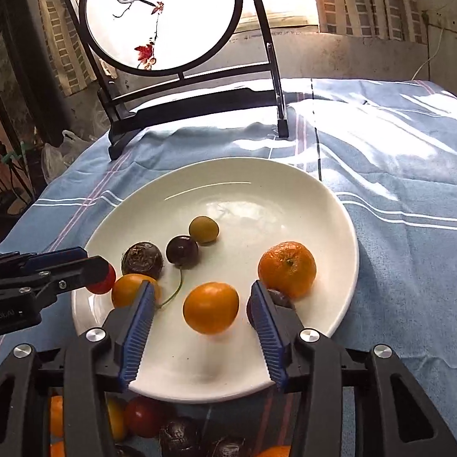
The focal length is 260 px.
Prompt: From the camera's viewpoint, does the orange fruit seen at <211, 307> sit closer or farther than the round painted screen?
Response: closer

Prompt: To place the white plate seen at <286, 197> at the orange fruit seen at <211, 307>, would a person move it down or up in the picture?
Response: down

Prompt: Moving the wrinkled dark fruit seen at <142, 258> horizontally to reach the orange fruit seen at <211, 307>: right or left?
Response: right

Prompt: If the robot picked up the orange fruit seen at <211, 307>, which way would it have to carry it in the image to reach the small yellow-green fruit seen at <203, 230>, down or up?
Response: up

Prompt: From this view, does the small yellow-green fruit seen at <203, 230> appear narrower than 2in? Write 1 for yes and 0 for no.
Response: 1

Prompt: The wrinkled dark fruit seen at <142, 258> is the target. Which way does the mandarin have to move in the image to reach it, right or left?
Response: left

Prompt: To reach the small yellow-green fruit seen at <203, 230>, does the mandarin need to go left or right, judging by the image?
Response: left

